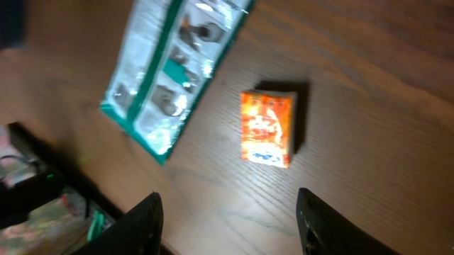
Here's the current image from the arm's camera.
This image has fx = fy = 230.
<question>is the orange snack packet thinner than 0.021 m across</question>
<answer>No</answer>
<question>I'd like the real length of the orange snack packet, please. Use m.</question>
<answer>Roughly 0.074 m</answer>
<question>Please tell me the depth of the orange snack packet as seen from the camera. Use m.</question>
<answer>Roughly 0.219 m</answer>
